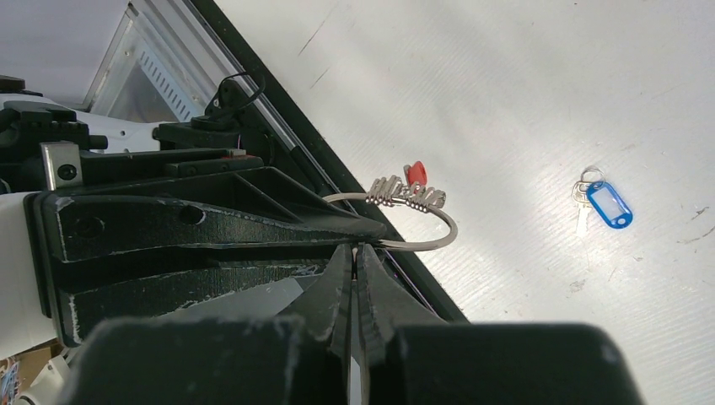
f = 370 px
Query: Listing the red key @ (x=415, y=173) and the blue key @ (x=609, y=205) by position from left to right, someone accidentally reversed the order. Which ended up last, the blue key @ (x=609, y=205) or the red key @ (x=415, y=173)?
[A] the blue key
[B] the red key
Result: [B]
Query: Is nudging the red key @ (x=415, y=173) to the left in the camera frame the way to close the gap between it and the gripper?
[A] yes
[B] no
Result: [A]
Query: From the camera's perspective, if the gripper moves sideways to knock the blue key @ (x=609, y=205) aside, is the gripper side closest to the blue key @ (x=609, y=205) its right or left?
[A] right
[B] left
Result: [A]
